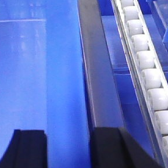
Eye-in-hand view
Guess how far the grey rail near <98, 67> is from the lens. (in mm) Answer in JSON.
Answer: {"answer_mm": 335}
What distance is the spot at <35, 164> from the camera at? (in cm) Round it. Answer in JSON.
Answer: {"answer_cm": 9}
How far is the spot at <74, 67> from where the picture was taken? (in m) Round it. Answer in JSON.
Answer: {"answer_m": 0.15}
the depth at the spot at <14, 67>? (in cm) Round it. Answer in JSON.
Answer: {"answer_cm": 30}
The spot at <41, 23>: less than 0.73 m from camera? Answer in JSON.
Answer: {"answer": true}
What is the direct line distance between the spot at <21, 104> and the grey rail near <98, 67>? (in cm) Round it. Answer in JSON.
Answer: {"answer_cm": 10}
